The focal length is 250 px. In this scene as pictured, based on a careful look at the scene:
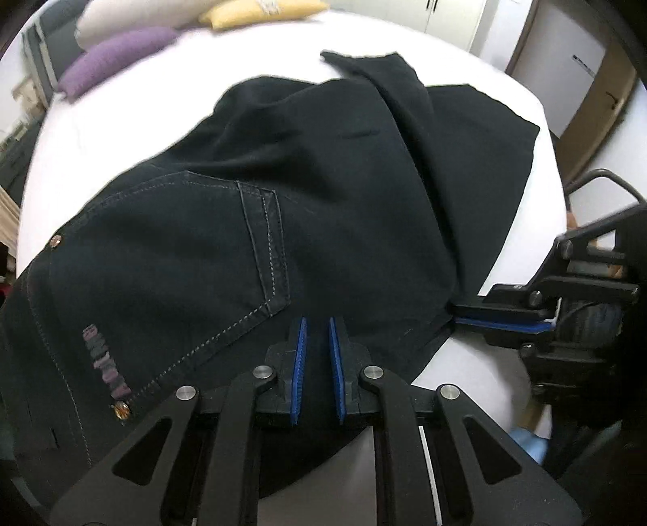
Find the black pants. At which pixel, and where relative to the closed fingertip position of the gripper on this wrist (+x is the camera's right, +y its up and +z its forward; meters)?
(323,182), offset (0.003, 0.086, 0.018)

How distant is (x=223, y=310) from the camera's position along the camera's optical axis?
124 mm

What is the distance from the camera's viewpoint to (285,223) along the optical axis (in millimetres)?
138

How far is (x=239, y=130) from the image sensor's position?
0.515 ft

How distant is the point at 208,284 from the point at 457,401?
0.126m

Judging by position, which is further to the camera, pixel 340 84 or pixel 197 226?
pixel 340 84

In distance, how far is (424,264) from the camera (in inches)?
5.85

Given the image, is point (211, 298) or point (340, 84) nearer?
point (211, 298)

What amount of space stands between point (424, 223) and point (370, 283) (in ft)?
0.185

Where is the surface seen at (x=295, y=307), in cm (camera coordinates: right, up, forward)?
(-1.3, -2.3, 13.2)

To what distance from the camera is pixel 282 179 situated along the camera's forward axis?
150 mm

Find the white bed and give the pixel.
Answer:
[121, 109]

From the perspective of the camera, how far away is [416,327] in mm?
139

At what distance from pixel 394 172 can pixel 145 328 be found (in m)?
0.182

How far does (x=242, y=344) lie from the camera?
0.124 meters

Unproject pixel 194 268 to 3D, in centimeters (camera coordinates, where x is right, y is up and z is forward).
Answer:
(-6.9, -0.2, 12.5)

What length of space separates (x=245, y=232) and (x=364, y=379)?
0.326 feet

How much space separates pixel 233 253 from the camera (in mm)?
131
